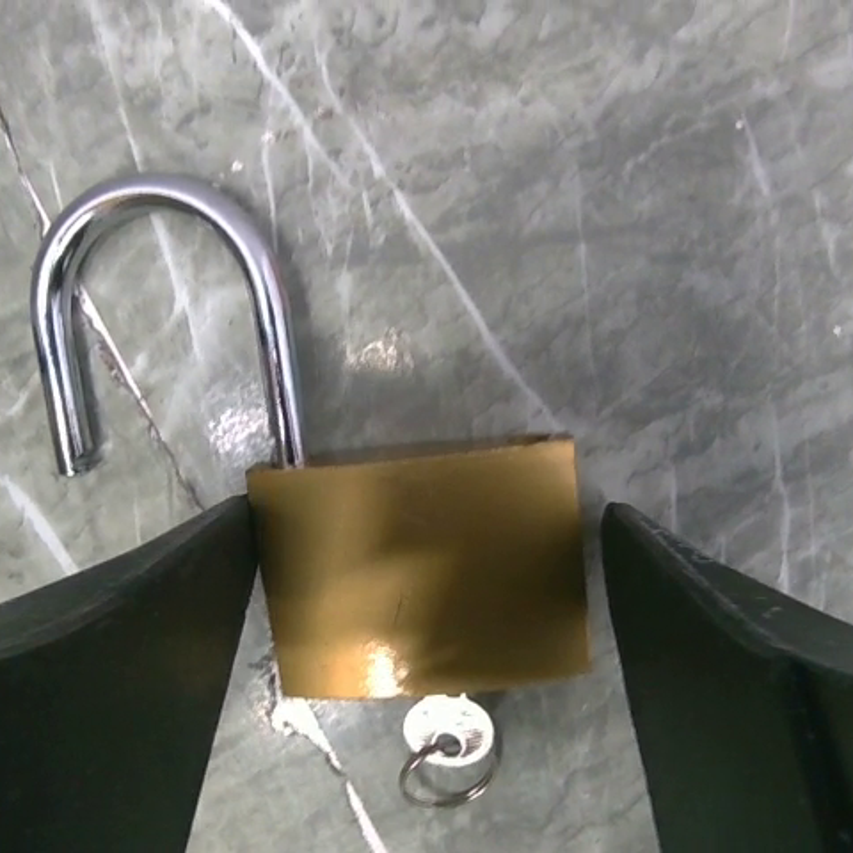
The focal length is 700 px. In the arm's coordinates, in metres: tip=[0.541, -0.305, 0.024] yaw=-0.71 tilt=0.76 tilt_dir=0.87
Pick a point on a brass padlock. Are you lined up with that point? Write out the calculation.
Brass padlock: pixel (422, 567)
Where the gripper would land if lowered straight down: (430, 513)
Offset right in the image ~ -0.001 m
Offset up in the image ~ -0.008 m
Image right, in the arm's axes = (cos(yaw), sin(yaw)) = (cos(-0.71), sin(-0.71)) = (0.758, -0.652)
Image up, in the arm's axes = (-sin(yaw), cos(yaw)) = (0.652, 0.758)
Move = offset right * image right + offset up * image up = -0.001 * (0.758, -0.652) + (-0.008) * (0.652, 0.758) = (-0.006, -0.005) m
Goal = tip + move = (0.541, -0.305) + (-0.006, -0.005) = (0.535, -0.310) m
Distance to move = sqrt((-0.006)**2 + (-0.005)**2) = 0.008 m
Lined up (within 0.02 m)? 0.008 < 0.02, so yes
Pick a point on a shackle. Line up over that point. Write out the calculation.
Shackle: pixel (118, 199)
Where the gripper would land if lowered straight down: (430, 513)
Offset right in the image ~ -0.065 m
Offset up in the image ~ 0.065 m
Image right, in the arm's axes = (cos(yaw), sin(yaw)) = (cos(-0.71), sin(-0.71)) = (0.758, -0.652)
Image up, in the arm's axes = (-sin(yaw), cos(yaw)) = (0.652, 0.758)
Move = offset right * image right + offset up * image up = -0.065 * (0.758, -0.652) + 0.065 * (0.652, 0.758) = (-0.007, 0.092) m
Goal = tip + move = (0.541, -0.305) + (-0.007, 0.092) = (0.534, -0.213) m
Distance to move = sqrt((-0.007)**2 + 0.092**2) = 0.092 m
Lined up before moving (within 0.02 m)? 0.092 >= 0.02, so no
